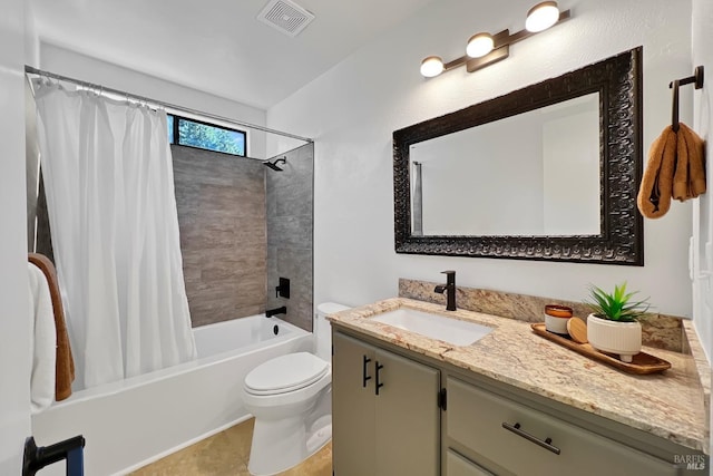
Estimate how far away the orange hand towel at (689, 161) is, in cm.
71.7
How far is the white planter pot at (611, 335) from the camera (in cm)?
86.8
